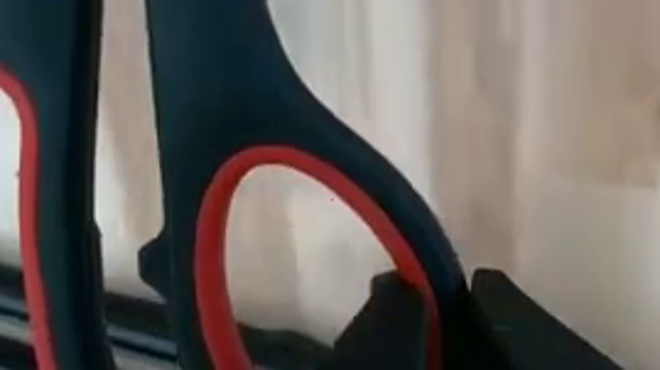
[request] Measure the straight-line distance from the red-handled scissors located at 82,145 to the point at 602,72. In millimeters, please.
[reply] My estimate is 162 mm.
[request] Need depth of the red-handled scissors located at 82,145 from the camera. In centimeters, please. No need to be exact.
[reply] Somewhere near 10 cm.
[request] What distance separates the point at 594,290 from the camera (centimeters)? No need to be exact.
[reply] The depth is 26 cm.
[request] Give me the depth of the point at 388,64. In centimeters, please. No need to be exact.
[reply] Around 25 cm.
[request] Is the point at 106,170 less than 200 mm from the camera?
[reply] No
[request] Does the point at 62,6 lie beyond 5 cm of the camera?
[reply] Yes
